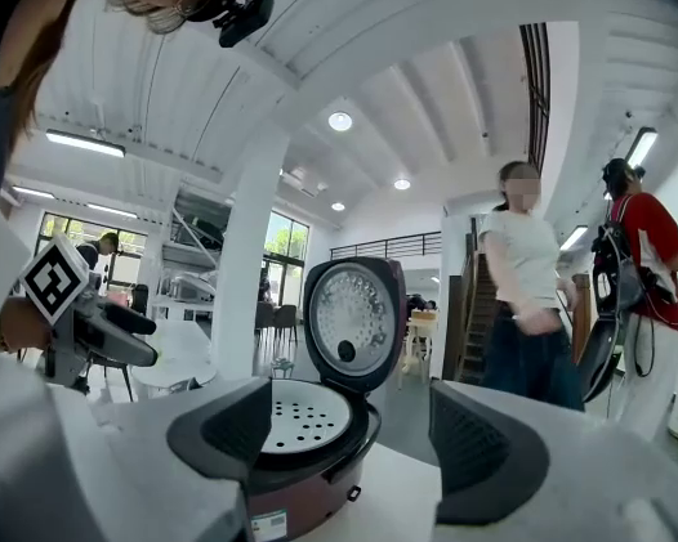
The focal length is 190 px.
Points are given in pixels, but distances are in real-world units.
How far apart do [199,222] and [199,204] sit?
0.576 ft

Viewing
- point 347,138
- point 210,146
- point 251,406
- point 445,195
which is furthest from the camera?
point 445,195

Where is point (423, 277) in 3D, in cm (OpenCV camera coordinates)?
(266.7, 18.1, 583.4)

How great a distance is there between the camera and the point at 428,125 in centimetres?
418.2

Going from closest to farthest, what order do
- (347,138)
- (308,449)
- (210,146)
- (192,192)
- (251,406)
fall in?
(251,406) < (308,449) < (192,192) < (210,146) < (347,138)

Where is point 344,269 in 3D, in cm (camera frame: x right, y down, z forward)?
(1.2, -0.3, 39.6)

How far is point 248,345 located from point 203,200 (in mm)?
1150

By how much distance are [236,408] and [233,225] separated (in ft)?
4.812

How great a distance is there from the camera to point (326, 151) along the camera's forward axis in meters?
5.350

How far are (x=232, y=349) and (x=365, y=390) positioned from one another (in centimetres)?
117.8

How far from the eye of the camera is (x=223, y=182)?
2521mm

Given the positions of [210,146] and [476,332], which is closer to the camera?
[210,146]

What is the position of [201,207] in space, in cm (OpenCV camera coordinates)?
(-111.7, -52.7, 139.0)

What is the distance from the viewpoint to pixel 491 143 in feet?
13.507

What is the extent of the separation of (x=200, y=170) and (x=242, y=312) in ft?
8.109

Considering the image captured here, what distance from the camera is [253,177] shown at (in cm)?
138.9

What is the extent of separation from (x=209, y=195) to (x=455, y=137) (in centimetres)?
605.7

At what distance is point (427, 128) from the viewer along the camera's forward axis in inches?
168.17

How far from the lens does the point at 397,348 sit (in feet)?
0.985

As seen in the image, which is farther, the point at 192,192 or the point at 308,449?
the point at 192,192

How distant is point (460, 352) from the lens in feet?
6.768

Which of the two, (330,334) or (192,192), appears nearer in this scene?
(330,334)

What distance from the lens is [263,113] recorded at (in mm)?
1626
